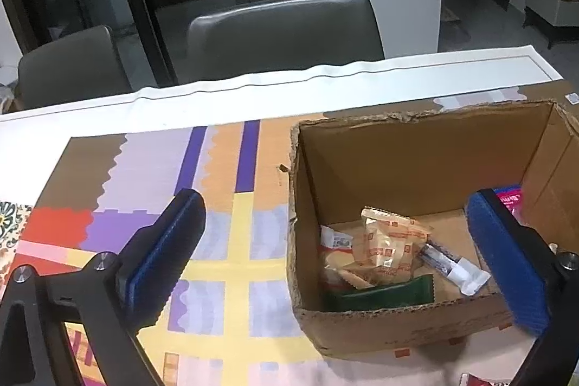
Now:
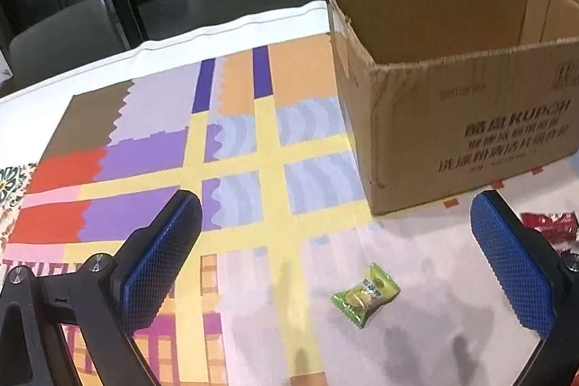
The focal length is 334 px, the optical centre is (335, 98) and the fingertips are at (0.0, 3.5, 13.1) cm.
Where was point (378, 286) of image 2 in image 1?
out of view
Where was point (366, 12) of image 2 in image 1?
[342, 152]
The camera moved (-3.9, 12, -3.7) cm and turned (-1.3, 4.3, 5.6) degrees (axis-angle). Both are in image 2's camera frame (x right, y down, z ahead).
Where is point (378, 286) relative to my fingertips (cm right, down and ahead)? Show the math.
Same point in image 1: out of view, so can't triangulate
Depth by eye ~ 21.3 cm
Right of the camera ~ 3.1 cm
Down from the camera ~ 13.6 cm
From the fingertips = (right, down, depth) - fingertips = (3.1, 13.6, 21.3) - (0.0, 3.5, 13.1) = (3.1, 10.1, 8.2) cm
Between the fingers? no
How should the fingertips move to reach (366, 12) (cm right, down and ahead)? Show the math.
Same point in image 1: (342, 152)
Lens distortion: small
Without the rotation = (342, 152) rotated by (1.3, -4.3, -5.6) degrees = (322, 145)
Parallax in y = 145 - 12 = 133 px
Pixels from centre = 145 - 98 = 47 px
Depth = (focal length * move down - pixels from centre * move ahead) / parallax = (334 * 12 - 47 * (-3.7)) / 133 = (4008 - (-173.9)) / 133 = 4181.9 / 133 = 31.4 cm
Right of the camera ~ 3.0 cm
Down from the camera ~ -8.3 cm
From the fingertips = (right, down, depth) - fingertips = (3.0, -8.3, 31.4) - (0.0, 3.5, 13.1) = (3.0, -11.8, 18.3) cm
Between the fingers? no
